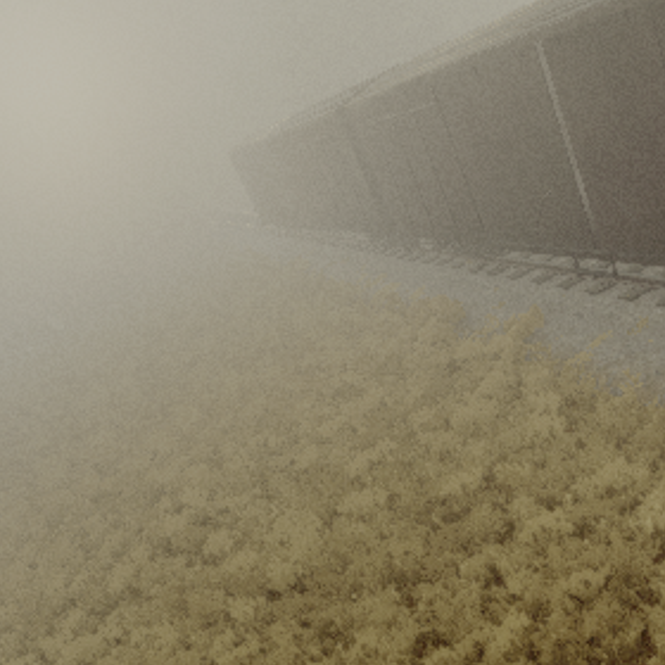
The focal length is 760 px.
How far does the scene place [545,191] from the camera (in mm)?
14069

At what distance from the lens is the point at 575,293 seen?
15.6 m

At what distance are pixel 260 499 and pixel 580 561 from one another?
686 cm

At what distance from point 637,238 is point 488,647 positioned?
720cm

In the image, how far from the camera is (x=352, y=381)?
1729cm

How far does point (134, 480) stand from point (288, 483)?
190 inches

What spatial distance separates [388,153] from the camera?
65.9 ft

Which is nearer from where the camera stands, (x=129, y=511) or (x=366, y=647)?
(x=366, y=647)

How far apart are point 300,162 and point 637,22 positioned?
730 inches

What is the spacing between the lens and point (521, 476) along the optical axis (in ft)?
33.8

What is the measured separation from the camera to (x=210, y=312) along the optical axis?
32.9m

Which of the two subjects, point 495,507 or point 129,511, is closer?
point 495,507

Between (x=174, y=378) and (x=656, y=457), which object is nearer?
(x=656, y=457)

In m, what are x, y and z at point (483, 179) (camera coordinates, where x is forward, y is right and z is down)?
(16.06, 2.98, -2.90)

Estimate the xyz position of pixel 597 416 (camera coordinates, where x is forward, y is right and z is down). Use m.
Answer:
(11.03, 3.80, 1.28)

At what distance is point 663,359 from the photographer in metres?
11.9

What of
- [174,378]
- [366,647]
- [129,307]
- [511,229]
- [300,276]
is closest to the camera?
[366,647]

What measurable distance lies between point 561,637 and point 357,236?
83.4ft

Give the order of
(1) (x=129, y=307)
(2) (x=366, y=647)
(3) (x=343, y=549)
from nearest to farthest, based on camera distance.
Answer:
(2) (x=366, y=647) → (3) (x=343, y=549) → (1) (x=129, y=307)

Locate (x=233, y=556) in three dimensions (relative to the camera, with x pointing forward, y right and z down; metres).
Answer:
(12.31, -1.68, 3.81)

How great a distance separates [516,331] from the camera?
15304 mm

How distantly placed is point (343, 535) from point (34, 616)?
6685mm
